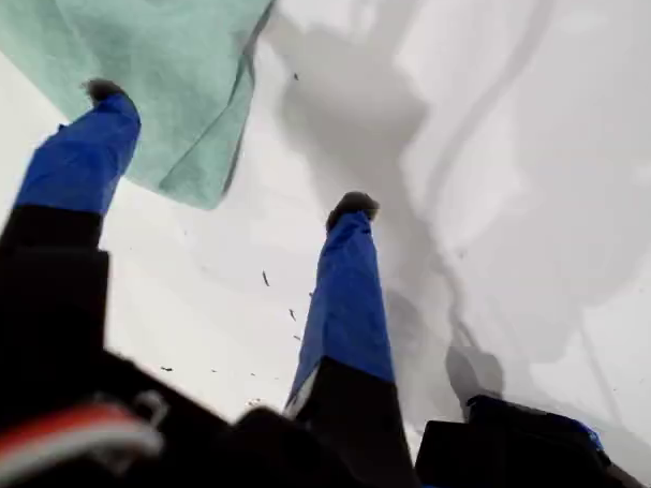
Where in the image can you see a mint cloth?
(148, 61)
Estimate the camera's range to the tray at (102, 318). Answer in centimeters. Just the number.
tray not found
